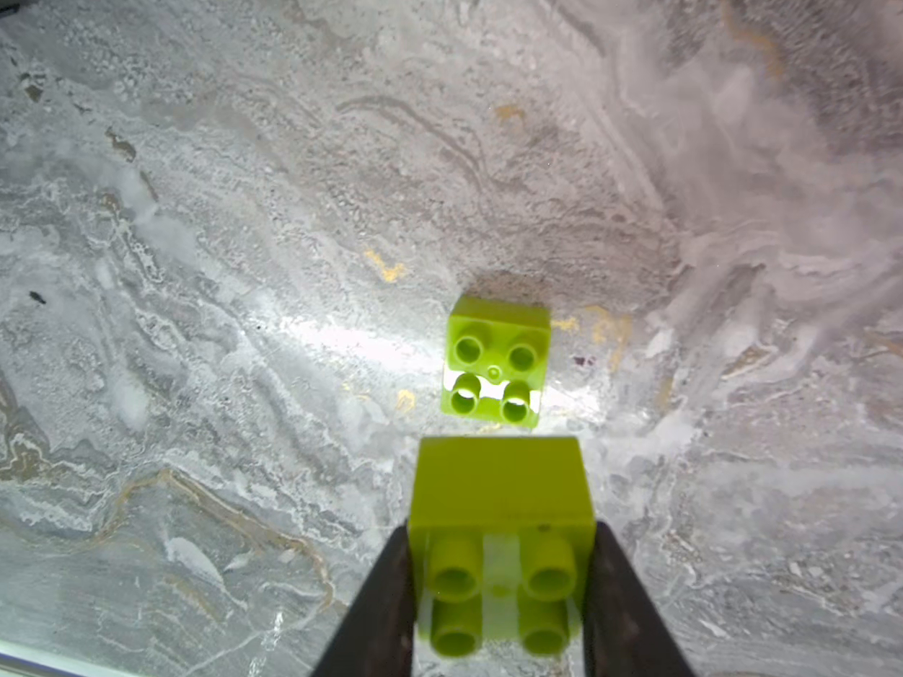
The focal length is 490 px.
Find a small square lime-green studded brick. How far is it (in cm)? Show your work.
Pixel: (500, 525)
Opposite edges: (410, 546), (593, 546)
Apparent size = 593 − 410 = 183 px
Actual size ≈ 3.1 cm
Depth = focal length × actual size / apparent size = 490 × 3.1 / 183 = 8.3 cm
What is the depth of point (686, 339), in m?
0.164
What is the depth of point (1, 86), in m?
0.166
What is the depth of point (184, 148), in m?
0.165
